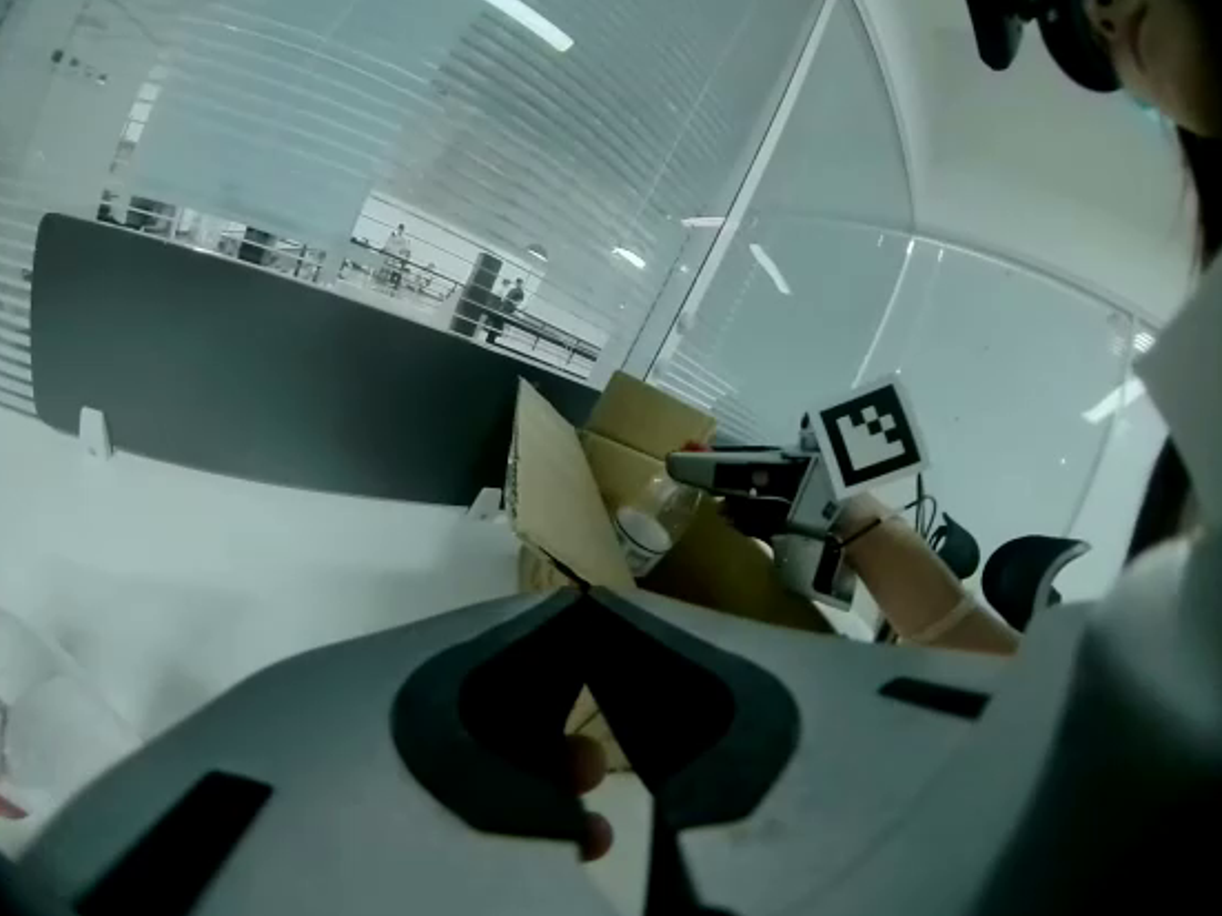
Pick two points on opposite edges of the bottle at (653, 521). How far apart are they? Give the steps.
True span ≈ 5.6 cm
Endpoints: (630, 501), (675, 540)
Apparent span = √((675 - 630)² + (540 - 501)²) = 60 px
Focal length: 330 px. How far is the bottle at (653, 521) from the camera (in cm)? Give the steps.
Depth = focal length · true span / apparent span = 330 · 5.6 / 60 = 30.8 cm
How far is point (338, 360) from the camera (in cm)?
31.7
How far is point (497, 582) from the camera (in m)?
0.398
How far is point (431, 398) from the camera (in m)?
0.394
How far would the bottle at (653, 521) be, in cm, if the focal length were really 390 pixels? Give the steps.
Depth = focal length · true span / apparent span = 390 · 5.6 / 60 = 36.4 cm
